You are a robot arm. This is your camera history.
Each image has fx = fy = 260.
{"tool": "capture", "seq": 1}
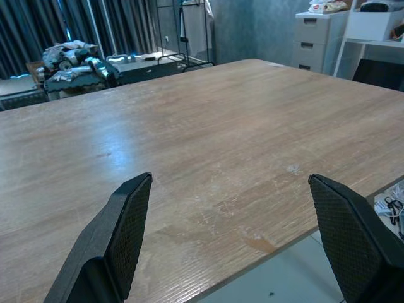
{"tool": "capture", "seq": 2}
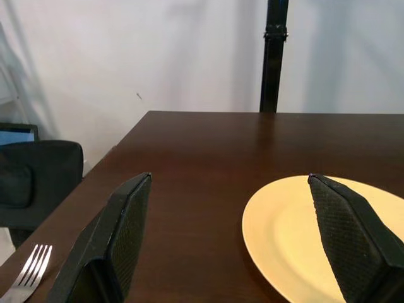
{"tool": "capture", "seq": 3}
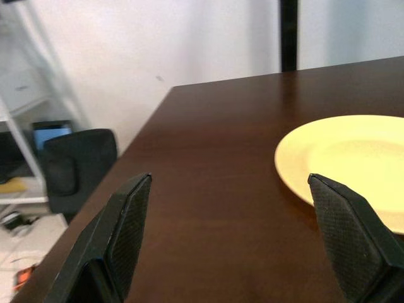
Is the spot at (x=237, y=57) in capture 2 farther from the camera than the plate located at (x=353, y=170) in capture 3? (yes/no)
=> yes
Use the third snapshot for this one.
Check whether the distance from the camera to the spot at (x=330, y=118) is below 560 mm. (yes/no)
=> yes
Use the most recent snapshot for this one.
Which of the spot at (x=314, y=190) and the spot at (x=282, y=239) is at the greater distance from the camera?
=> spot at (x=282, y=239)
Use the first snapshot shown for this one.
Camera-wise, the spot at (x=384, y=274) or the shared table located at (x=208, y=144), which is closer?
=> spot at (x=384, y=274)
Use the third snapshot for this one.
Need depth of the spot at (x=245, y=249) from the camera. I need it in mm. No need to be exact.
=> 216
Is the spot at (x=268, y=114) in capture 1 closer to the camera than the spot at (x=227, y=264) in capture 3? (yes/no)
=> no
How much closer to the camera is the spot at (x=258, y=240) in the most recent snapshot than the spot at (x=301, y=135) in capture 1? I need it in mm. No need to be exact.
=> 187
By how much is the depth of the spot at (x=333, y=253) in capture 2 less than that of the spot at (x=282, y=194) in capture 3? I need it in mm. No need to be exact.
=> 176
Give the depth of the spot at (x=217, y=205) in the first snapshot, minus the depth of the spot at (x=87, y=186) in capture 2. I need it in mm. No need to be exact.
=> -84
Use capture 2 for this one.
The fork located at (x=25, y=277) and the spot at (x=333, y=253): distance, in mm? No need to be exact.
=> 259
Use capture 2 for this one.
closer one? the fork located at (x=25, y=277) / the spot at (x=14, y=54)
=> fork located at (x=25, y=277)
